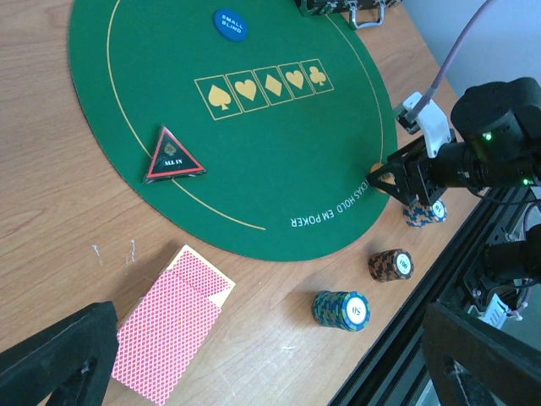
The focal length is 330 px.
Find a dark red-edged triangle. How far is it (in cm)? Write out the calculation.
Pixel: (173, 161)
Endpoints: (168, 129), (175, 177)
Span in pixels = √((175 − 168)² + (177 − 129)²) = 49 px
Physical span ≈ 5.3 cm
Distance = focal length × physical span / span in pixels = 330 × 5.3 / 49 = 35.7 cm
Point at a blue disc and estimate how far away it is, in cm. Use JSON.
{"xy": [230, 23], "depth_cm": 44.3}
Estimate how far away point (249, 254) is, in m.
0.368
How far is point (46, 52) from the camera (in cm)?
32.1
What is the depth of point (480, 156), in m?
0.338
